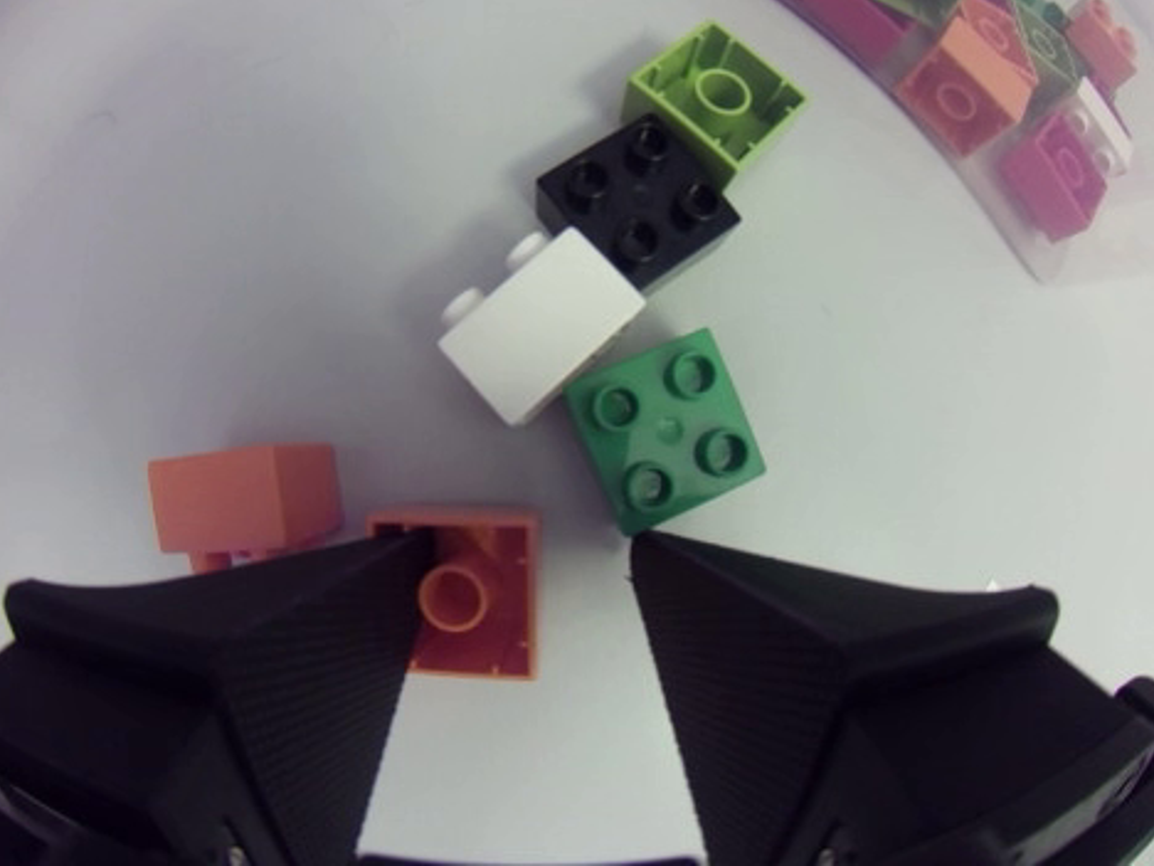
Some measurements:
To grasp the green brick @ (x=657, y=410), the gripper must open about 3.1 centimetres.
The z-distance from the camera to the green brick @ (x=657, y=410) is 10.4 centimetres.
